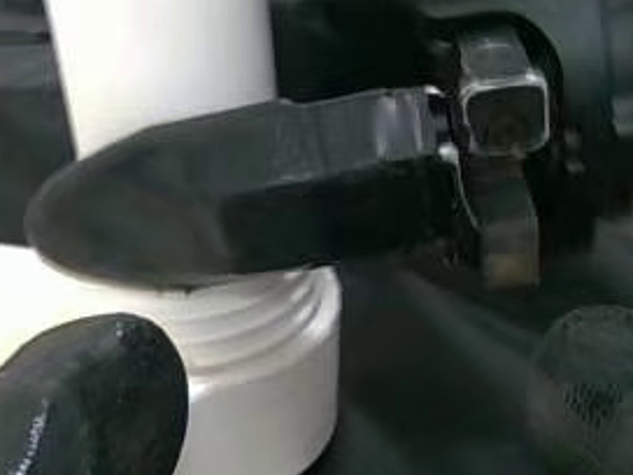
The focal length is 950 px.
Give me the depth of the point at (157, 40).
The camera is 0.147m from the point at (157, 40).
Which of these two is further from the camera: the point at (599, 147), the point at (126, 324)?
The point at (599, 147) is more distant.
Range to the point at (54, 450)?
It's 0.068m away.
